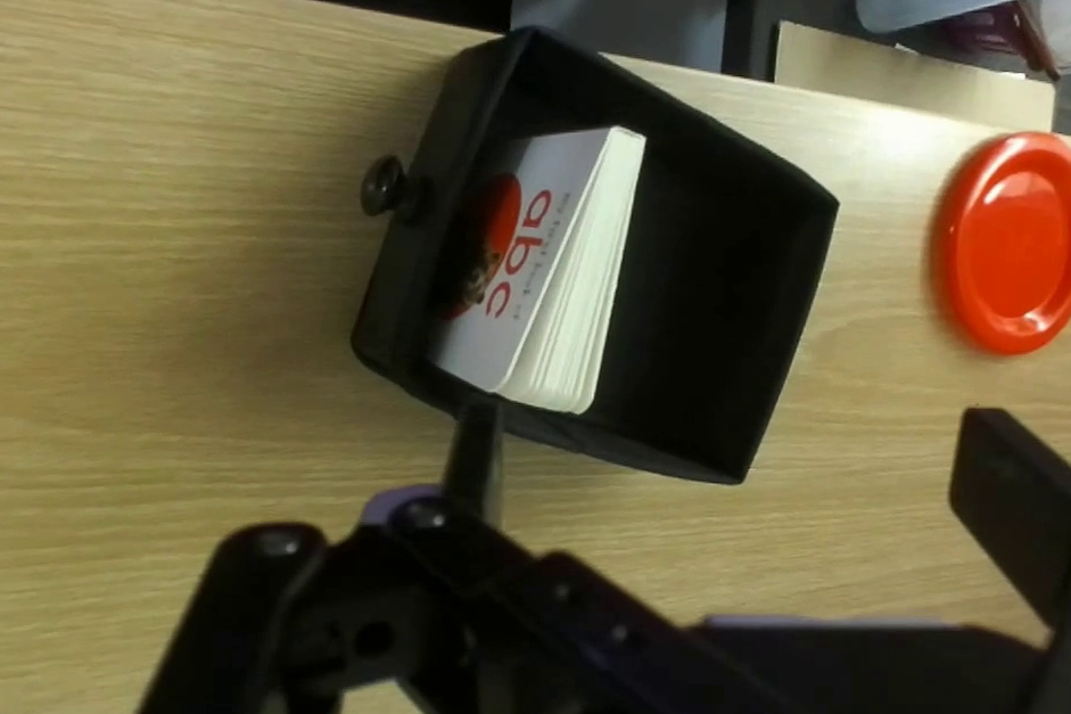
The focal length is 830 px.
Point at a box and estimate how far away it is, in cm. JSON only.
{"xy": [726, 295], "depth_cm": 40.6}
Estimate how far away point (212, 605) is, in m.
0.096
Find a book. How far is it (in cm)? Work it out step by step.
Location: (550, 275)
Opposite edges: (507, 397), (559, 134)
Apparent span = √((559 − 507)² + (397 − 134)²) = 268 px
Real span ≈ 9.2 cm
Depth = focal length × real span / apparent span = 830 × 9.2 / 268 = 28.5 cm
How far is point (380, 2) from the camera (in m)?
1.093
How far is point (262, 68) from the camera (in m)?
0.311
